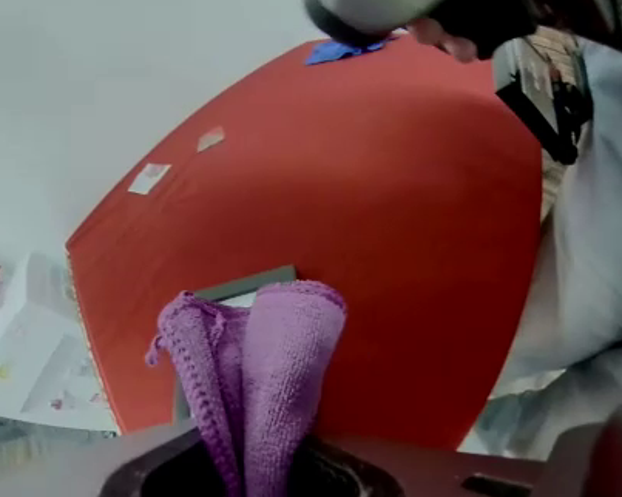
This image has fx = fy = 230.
Q: Which one is closer to the lens, the cloth at pixel x=255, y=386 or the spot at x=360, y=158, in this image?
A: the cloth at pixel x=255, y=386
Q: Tell me: the spot at x=428, y=227 or the spot at x=59, y=130, which is nearer the camera?
A: the spot at x=428, y=227
Q: Estimate the true distance between the spot at x=114, y=278 and the cloth at pixel x=255, y=386. Say it as you would aloud.
A: thirty-four centimetres
Q: depth from camera for the spot at x=425, y=189
Say it as you would aloud.
A: twenty-three centimetres
Q: Tell me how far into the scene the spot at x=135, y=388 sits, measured from the camera. Say it as you would aloud.
A: sixteen centimetres
Q: what is distance of the spot at x=391, y=395 to the camera
Say it as you would aloud.
A: thirteen centimetres
Q: Under 50 centimetres from the camera, the spot at x=114, y=278?
A: yes
Q: For the log: distance between the spot at x=425, y=189 and the spot at x=59, y=130? Say it as you would aloud.
A: seventy-four centimetres
